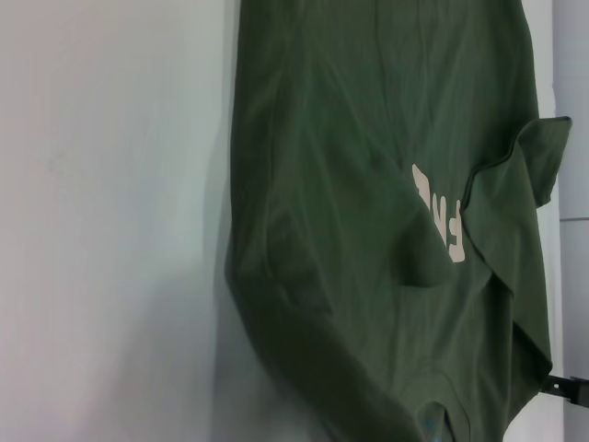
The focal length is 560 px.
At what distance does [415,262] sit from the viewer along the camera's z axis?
305mm

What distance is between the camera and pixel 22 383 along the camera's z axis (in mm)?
132

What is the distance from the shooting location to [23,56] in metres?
0.137

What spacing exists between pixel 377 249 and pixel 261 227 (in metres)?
0.102

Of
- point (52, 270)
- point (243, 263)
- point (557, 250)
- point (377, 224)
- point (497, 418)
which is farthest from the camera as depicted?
point (557, 250)

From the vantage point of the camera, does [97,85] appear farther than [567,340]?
No

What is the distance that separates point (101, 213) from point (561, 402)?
809 millimetres

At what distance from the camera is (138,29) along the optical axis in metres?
0.168

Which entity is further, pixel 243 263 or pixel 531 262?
pixel 531 262

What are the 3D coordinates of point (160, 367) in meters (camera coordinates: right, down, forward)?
(-0.038, 0.043, 0.168)

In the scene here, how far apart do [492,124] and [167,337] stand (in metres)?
0.405

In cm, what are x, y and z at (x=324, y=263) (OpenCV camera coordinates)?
(1.5, 1.7, 23.8)

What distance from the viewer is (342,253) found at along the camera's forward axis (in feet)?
0.827

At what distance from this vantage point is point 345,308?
0.254m

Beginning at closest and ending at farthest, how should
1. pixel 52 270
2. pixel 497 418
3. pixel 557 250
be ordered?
1. pixel 52 270
2. pixel 497 418
3. pixel 557 250

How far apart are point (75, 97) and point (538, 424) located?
2.137ft

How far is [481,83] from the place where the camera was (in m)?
0.474

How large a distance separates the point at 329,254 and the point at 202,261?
0.073 m

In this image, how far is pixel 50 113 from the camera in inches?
5.58

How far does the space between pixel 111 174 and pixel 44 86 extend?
0.028 metres

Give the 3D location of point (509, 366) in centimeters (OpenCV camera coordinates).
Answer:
(18.0, 11.5, 46.0)

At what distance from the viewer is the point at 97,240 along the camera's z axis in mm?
151

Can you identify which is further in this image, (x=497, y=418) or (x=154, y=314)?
(x=497, y=418)
